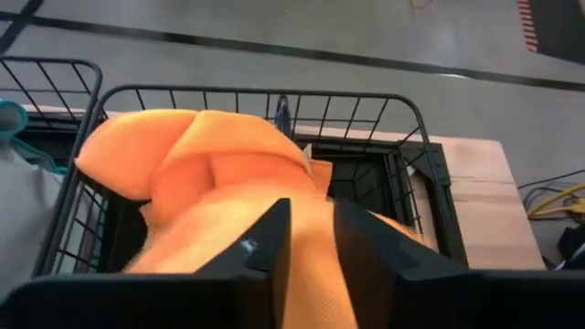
State the lateral offset of the orange towel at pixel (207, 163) with respect to the gripper tips. (Unit: cm)

Left by 8.1 cm

